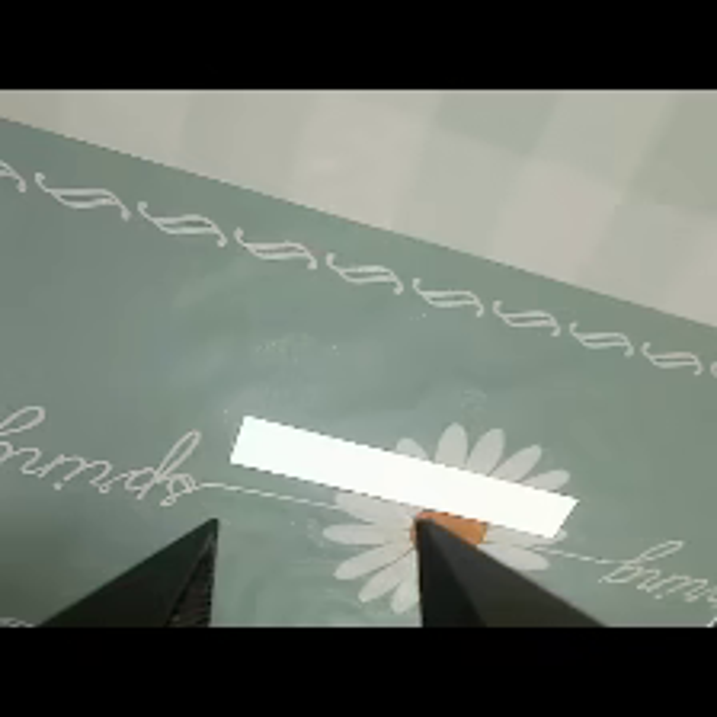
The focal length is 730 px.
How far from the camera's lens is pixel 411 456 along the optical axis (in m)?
0.339

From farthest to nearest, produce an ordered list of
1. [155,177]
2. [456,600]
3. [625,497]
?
[625,497], [155,177], [456,600]

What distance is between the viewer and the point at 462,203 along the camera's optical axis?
0.900 ft

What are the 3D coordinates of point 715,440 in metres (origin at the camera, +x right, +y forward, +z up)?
(0.189, 0.346, -0.019)

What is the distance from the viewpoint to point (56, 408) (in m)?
0.309

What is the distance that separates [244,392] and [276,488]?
5.6 centimetres

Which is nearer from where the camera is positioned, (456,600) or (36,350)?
(456,600)

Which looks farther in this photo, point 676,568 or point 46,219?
point 676,568

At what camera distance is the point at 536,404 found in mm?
327

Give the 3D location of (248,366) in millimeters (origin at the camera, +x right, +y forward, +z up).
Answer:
(-26, 306, 14)

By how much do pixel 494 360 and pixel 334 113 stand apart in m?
0.123

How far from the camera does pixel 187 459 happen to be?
0.330m

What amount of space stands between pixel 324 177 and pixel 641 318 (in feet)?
0.481

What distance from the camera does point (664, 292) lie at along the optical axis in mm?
301

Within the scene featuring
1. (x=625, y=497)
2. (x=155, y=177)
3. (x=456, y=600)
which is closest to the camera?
(x=456, y=600)

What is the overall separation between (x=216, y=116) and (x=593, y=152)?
0.446ft

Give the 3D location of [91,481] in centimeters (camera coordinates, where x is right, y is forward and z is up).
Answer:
(-10.0, 33.2, -3.7)

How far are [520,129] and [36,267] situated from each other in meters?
0.183

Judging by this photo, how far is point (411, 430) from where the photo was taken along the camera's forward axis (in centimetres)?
33.1

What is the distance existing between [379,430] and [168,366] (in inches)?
3.84

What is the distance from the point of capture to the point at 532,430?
1.099 feet

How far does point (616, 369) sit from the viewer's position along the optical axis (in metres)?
0.320
